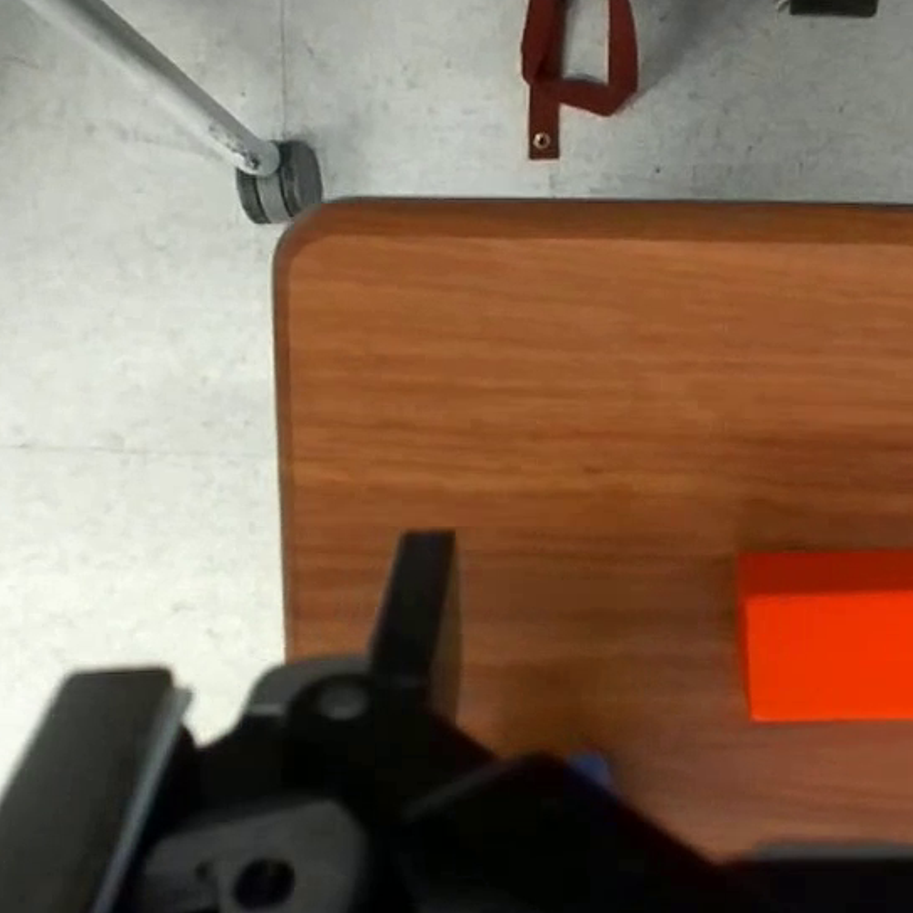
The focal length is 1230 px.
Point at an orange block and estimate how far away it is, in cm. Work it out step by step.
Position in the image: (885, 631)
Endpoints: (886, 550), (890, 718)
Apparent size = sqrt((890 - 886)^2 + (718 - 550)^2) = 168 px
True size ≈ 3.6 cm
Depth = focal length * true size / apparent size = 1230 * 3.6 / 168 = 26.4 cm
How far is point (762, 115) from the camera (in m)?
1.00
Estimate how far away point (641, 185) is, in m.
1.02
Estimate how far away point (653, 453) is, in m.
0.28
